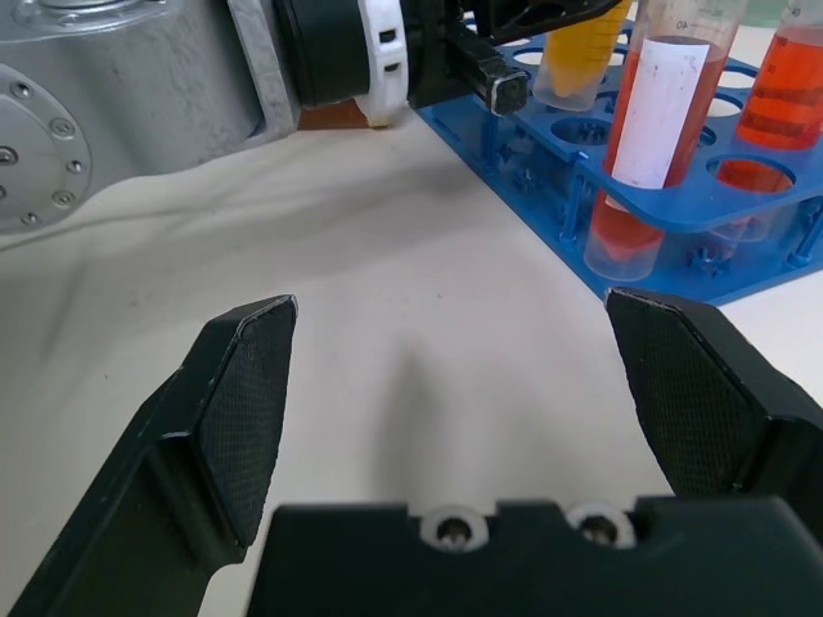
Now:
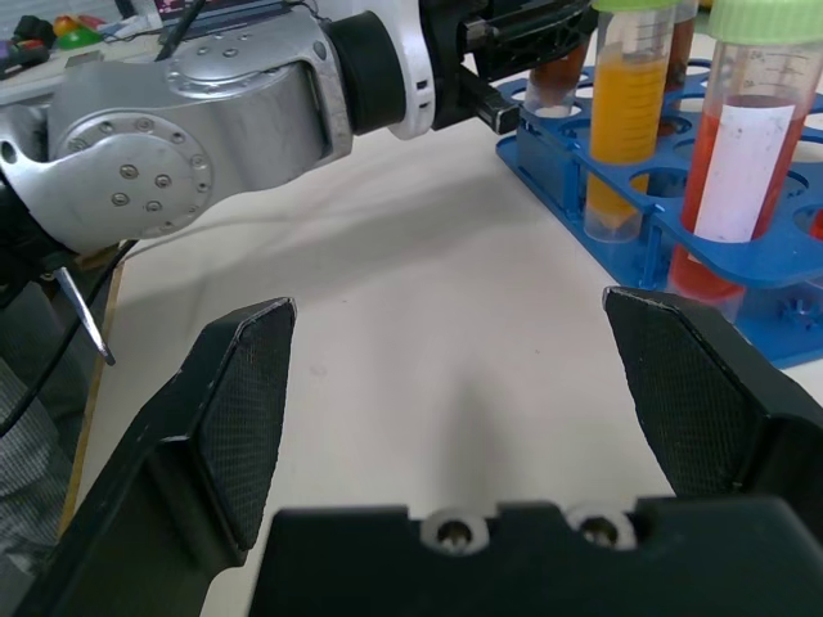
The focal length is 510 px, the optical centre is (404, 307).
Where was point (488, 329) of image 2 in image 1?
[406, 284]
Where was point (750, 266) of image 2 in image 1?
[667, 210]
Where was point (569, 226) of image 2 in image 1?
[486, 179]
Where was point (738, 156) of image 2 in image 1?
[658, 95]
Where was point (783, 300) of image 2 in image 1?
[691, 248]
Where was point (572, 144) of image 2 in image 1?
hidden
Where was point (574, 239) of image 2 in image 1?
[493, 192]
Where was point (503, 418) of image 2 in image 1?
[423, 374]
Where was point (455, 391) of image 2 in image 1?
[373, 348]
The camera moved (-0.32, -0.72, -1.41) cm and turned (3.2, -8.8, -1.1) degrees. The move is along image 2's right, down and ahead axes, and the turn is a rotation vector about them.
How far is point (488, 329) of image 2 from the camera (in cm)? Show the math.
In image 1: (406, 284)
Lens distortion: small
Corrected for the turn = (406, 284) rotated by (-3.2, 8.8, 1.1) degrees = (485, 313)
Parallax in y = 313 - 329 = -16 px
Pixels from centre = 313 - 307 = 6 px
Depth = (focal length * move down - pixels from centre * move ahead) / parallax = (510 * (-0.72) - 6 * (-1.41)) / (-16) = (-367.2 - (-8.46)) / (-16) = -358.74 / (-16) = 22.4 cm
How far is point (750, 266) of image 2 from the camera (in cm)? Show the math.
In image 1: (667, 210)
Lens distortion: small
Corrected for the turn = (667, 210) rotated by (-3.2, 8.8, 1.1) degrees = (774, 237)
Parallax in y = 237 - 266 = -29 px
Pixels from centre = 237 - 307 = -70 px
Depth = (focal length * move down - pixels from centre * move ahead) / parallax = (510 * (-0.72) - (-70) * (-1.41)) / (-29) = (-367.2 - 98.7) / (-29) = -465.9 / (-29) = 16.1 cm
